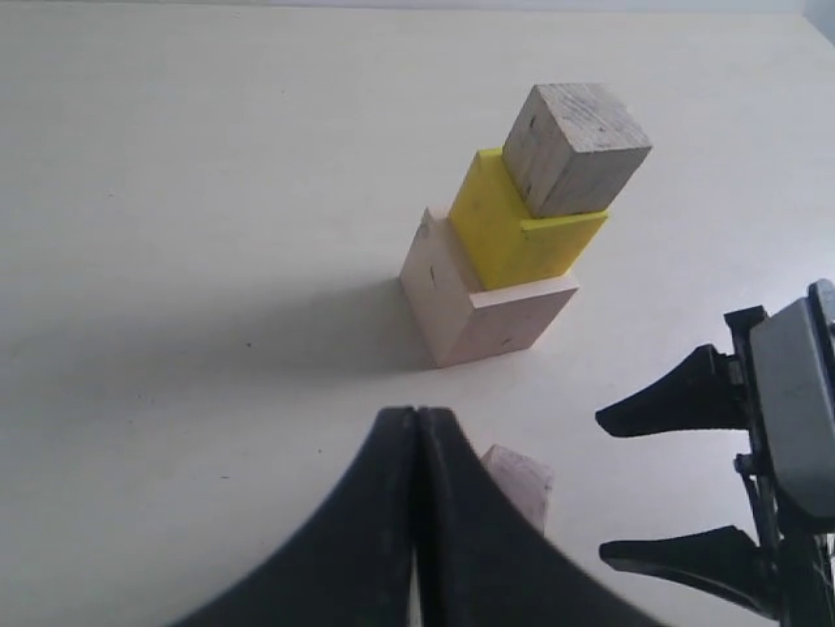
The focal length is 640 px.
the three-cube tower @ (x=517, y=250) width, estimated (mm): 86
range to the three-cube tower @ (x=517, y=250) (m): 0.361
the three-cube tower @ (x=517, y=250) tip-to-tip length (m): 0.199
